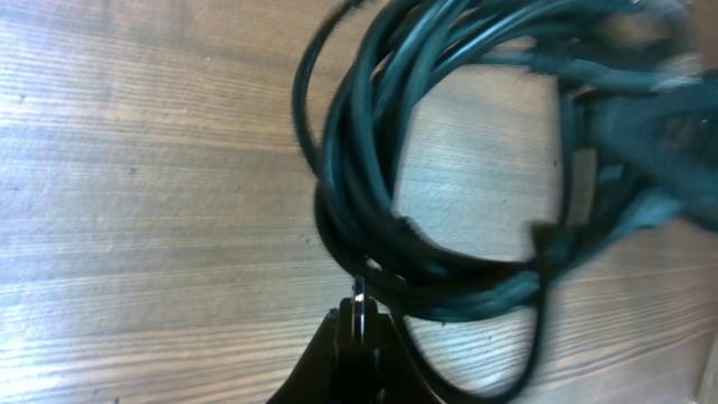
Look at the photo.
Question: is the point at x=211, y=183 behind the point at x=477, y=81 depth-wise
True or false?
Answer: False.

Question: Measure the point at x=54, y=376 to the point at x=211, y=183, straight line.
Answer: About 14.3 cm.

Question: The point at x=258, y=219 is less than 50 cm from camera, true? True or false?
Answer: True.

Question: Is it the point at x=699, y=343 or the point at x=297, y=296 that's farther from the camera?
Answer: The point at x=699, y=343.

